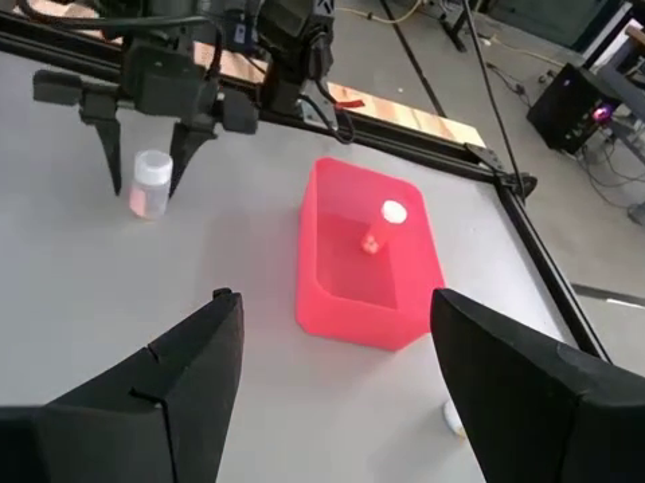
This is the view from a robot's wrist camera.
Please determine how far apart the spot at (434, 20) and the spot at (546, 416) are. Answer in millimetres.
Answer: about 5152 millimetres
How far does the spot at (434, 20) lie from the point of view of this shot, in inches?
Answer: about 178.9 inches
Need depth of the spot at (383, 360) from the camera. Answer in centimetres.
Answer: about 40.0 centimetres
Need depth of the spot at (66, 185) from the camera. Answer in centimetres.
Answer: about 39.6 centimetres
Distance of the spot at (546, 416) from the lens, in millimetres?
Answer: about 69 millimetres
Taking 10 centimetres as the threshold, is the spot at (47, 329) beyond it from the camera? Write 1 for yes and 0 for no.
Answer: 1
